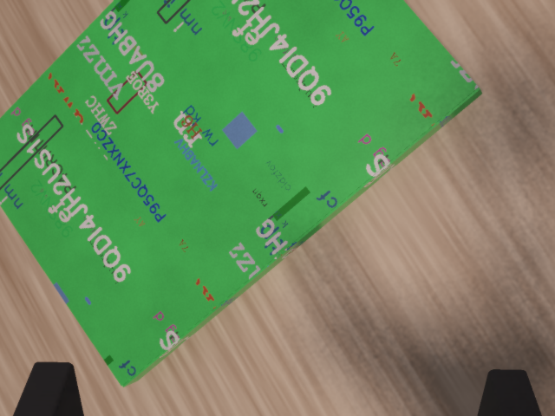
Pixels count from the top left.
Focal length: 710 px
Estimate the camera's range to the book at (x=206, y=151). Use millimeters. Leave out the unit.
348
Report the depth value at the surface at (x=278, y=329). Use millimeters. Leave out the unit.
352
Roughly how far is the book at (x=206, y=151) from the surface at (x=262, y=286) in the actual scene (millimeters)? Leave out the unit.
72
For the log: distance between the surface at (x=278, y=329) and the surface at (x=293, y=31) (millimeters)? Leave out the unit.
144
